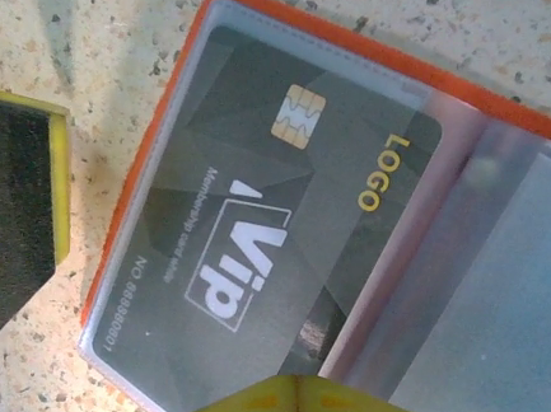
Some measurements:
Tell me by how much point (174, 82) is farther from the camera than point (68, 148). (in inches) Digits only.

0.8

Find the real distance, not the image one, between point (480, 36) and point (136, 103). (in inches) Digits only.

3.3

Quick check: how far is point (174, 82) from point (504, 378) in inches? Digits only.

3.9

